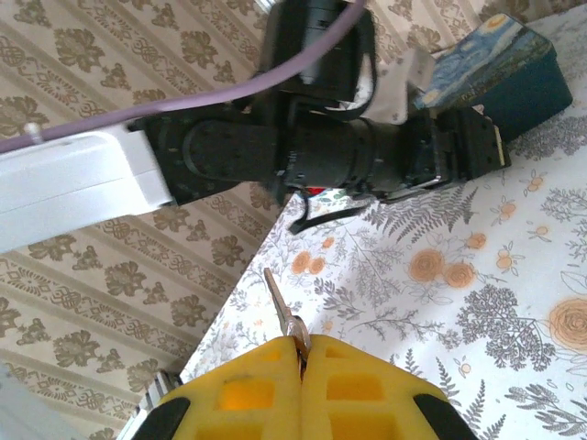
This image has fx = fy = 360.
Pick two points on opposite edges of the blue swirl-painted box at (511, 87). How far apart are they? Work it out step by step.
True size ≈ 15.2 cm
Edge pixels: (445, 52), (558, 112)
Apparent size = sqrt((558 - 445)^2 + (112 - 52)^2) = 128 px
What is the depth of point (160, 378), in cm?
67.6
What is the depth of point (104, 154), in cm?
20.1
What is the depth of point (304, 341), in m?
0.09
